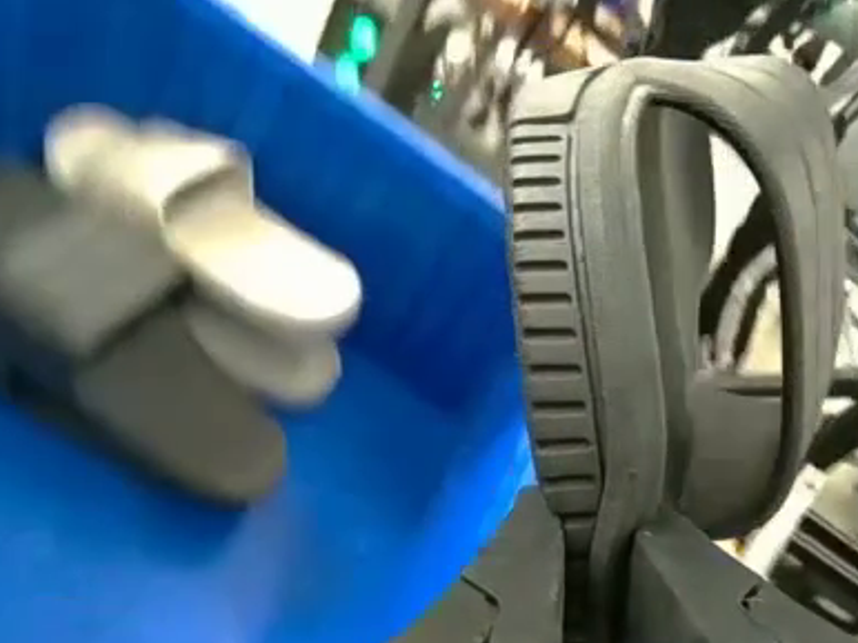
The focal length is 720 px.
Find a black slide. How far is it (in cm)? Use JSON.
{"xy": [34, 308], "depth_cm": 38.8}
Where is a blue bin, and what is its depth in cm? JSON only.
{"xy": [21, 566], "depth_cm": 40.7}
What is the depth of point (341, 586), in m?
0.508
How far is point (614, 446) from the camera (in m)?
0.095
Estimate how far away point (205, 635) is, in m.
0.441
